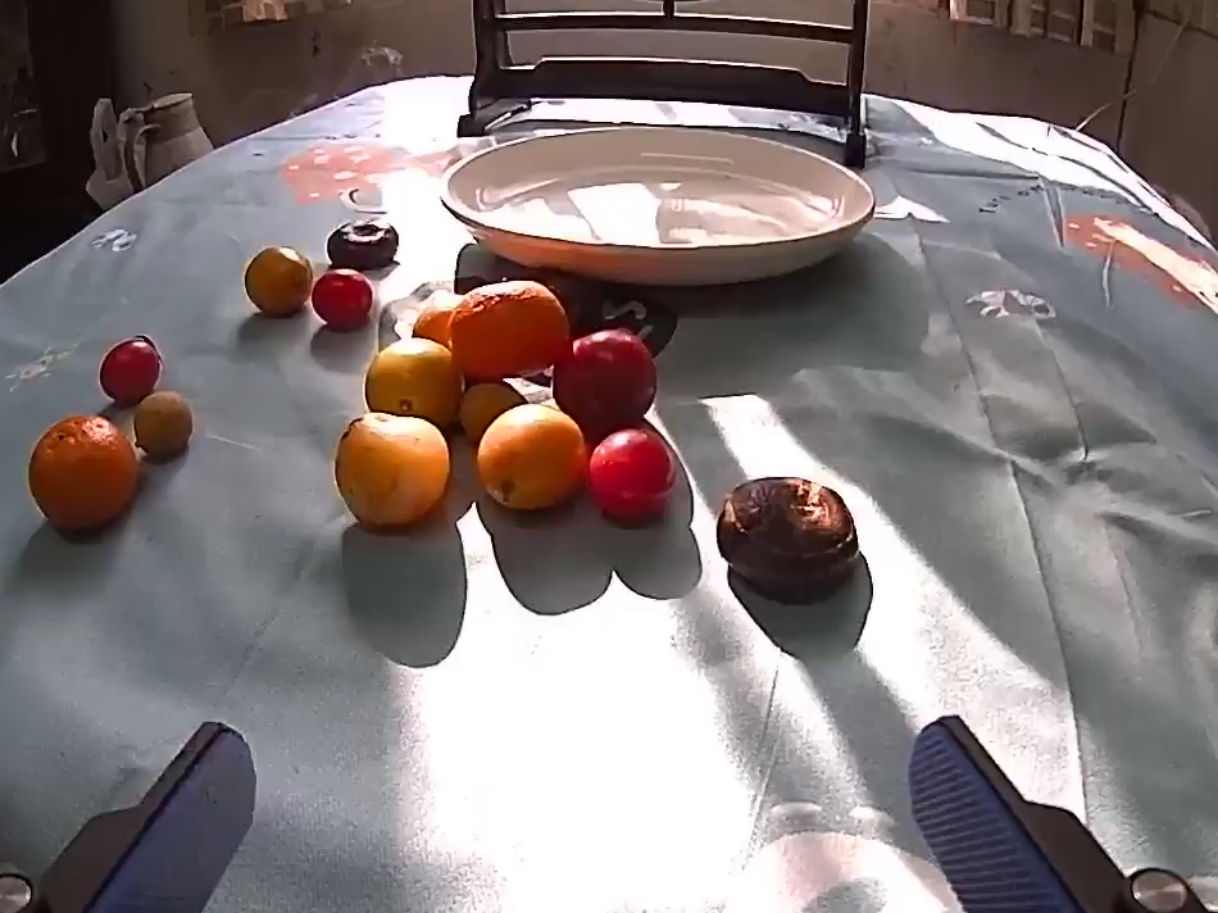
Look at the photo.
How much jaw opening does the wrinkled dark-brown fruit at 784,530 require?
About 1.7 inches.
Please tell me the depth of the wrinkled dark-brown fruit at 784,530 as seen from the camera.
The wrinkled dark-brown fruit at 784,530 sits about 8.9 inches away.
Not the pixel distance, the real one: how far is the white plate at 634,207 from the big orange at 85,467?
Somewhere around 14.0 inches.
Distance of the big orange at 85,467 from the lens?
Approximately 9.9 inches.
